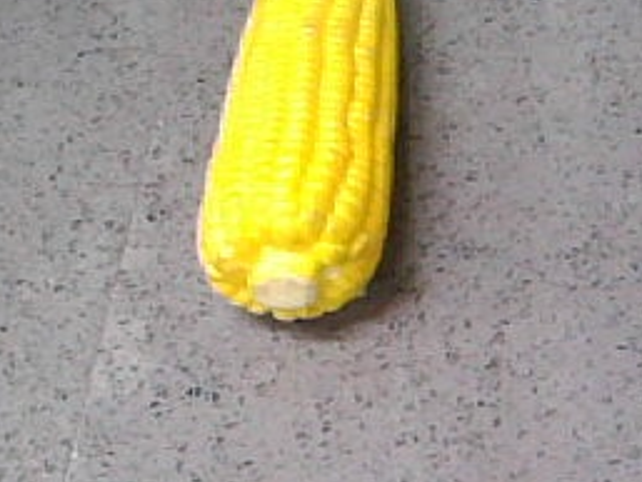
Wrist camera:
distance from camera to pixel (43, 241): 38 cm
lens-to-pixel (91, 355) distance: 35 cm
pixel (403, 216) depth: 37 cm
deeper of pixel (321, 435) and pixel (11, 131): Pixel (11, 131)
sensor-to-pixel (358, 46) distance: 36 cm
